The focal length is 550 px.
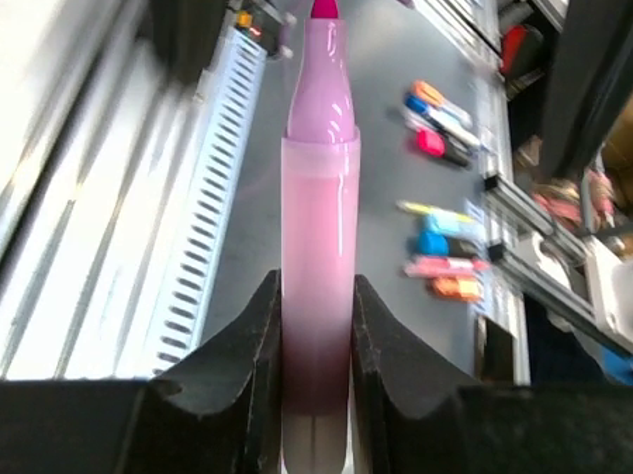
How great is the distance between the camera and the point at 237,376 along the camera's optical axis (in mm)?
78

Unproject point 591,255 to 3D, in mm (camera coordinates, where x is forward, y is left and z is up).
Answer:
(868, -442, -29)

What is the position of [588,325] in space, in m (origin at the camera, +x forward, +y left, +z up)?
(0.807, -0.404, -0.131)

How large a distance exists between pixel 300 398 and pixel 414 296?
1.578ft

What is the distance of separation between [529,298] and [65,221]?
0.645m

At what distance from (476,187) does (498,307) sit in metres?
0.165

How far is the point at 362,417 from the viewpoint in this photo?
9.9 cm

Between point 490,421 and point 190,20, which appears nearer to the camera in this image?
point 490,421

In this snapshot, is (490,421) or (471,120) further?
(471,120)

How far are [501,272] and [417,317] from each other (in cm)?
20.2

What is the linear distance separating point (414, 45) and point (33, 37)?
517 millimetres

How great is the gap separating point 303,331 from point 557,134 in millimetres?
59

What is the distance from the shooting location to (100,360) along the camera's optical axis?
34.6 centimetres

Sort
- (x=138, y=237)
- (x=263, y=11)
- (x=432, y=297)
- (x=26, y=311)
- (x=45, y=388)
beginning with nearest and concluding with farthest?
(x=45, y=388) < (x=26, y=311) < (x=138, y=237) < (x=263, y=11) < (x=432, y=297)

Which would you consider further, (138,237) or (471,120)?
(471,120)

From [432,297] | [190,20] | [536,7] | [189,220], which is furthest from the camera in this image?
[536,7]

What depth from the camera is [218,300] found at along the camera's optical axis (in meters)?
0.416

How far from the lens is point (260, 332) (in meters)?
0.098

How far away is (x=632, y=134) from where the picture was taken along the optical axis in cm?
329.2

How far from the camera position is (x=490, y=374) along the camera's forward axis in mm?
617

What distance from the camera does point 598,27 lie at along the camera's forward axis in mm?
86

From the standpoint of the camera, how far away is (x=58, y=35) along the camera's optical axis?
0.391 meters

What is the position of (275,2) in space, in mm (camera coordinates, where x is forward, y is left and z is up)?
(569, 44, 249)
